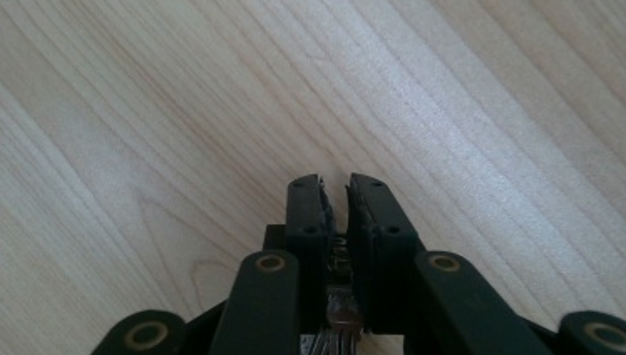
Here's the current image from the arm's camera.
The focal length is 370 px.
> depth of the point at (x=332, y=354)
Answer in a sentence.
The depth is 9.1 cm.
> What's the camera's distance to the point at (x=431, y=124)? Tell me briefly.
Depth: 11.4 cm.
> How far off is the point at (x=439, y=161) from whoever took this picture? Answer in a sentence.
The point at (x=439, y=161) sits about 11.4 cm away.
> The point at (x=255, y=77) — depth? Tell me briefly.
Approximately 11.6 cm.
